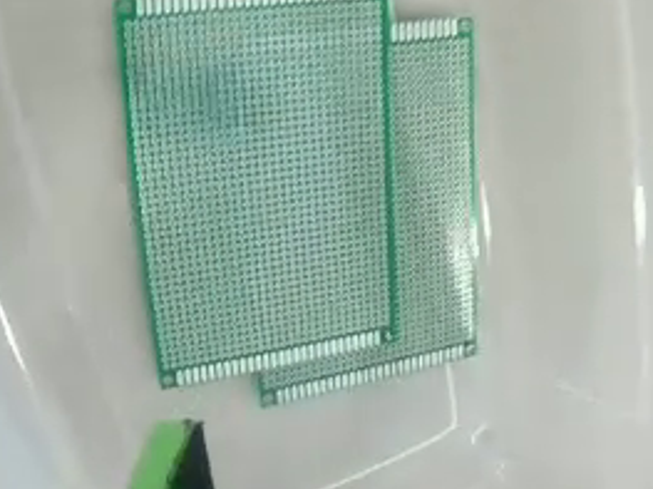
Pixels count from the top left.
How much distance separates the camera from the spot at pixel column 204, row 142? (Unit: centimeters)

25.9

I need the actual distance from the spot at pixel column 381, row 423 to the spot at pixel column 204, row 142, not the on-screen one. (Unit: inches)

4.8

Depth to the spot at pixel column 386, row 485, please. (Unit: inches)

12.9

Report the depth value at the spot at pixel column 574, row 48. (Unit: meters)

0.295

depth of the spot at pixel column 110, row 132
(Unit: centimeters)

24.8

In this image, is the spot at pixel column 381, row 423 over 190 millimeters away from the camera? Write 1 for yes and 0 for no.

1

